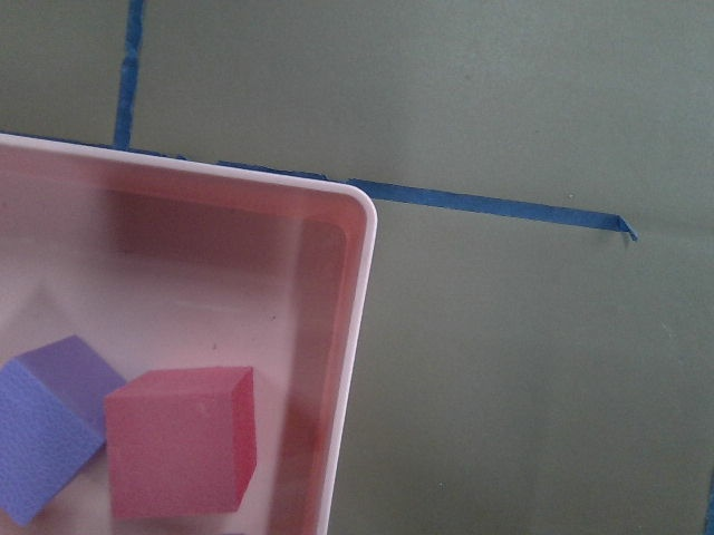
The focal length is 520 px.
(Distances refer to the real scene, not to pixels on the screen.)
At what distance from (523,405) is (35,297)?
0.304 metres

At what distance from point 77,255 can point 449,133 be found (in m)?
0.236

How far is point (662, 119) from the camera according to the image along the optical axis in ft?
1.039

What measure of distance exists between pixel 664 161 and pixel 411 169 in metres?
0.156

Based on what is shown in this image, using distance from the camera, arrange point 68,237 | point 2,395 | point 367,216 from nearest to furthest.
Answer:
point 367,216 < point 2,395 < point 68,237

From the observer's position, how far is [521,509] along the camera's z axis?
321mm

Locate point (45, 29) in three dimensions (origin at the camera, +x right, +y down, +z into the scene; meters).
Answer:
(-0.188, -0.142, 0.308)

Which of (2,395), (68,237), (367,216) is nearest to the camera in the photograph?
(367,216)

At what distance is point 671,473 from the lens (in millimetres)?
322

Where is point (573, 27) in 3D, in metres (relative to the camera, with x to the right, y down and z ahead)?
(0.132, -0.146, 0.314)

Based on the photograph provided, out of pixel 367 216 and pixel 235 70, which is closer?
pixel 367 216

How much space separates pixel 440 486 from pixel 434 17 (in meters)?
0.288

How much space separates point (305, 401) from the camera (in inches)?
12.41

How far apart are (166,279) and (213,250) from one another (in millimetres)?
33

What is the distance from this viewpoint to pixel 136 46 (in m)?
0.310

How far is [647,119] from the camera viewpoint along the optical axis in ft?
1.038

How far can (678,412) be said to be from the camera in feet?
1.054

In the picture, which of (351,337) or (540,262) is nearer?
(351,337)

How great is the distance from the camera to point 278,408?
0.315 metres

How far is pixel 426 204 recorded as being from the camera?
31.5 cm

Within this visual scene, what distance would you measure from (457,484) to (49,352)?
24.8 centimetres

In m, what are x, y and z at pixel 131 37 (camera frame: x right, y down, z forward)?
(-0.137, -0.138, 0.310)

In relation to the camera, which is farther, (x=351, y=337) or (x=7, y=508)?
(x=7, y=508)
